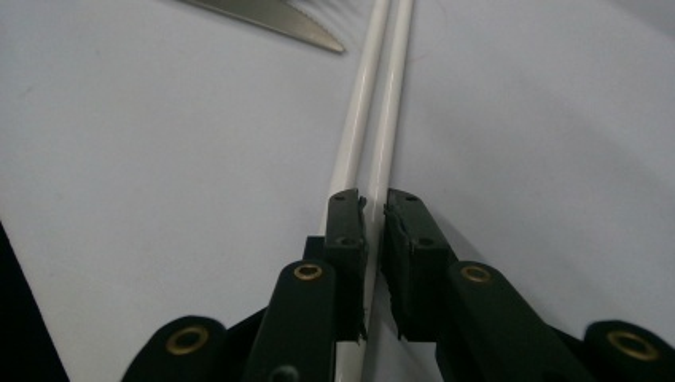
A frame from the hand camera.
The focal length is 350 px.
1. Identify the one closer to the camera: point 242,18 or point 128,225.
point 128,225
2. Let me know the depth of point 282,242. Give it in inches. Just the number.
4.5
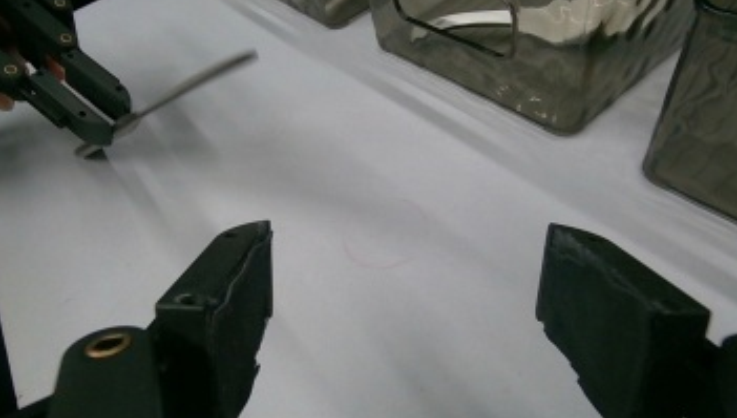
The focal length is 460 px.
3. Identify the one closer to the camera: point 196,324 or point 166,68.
point 196,324
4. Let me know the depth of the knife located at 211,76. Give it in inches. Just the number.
13.0
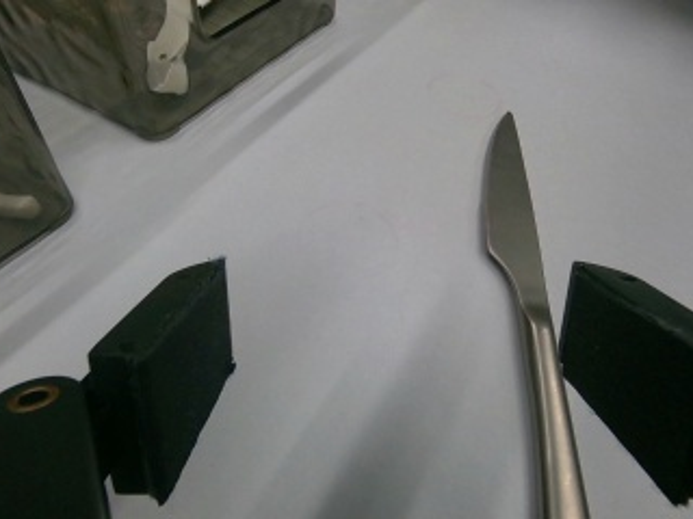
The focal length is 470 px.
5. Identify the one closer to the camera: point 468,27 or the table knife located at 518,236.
table knife located at 518,236
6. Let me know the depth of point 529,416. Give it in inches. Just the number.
5.7
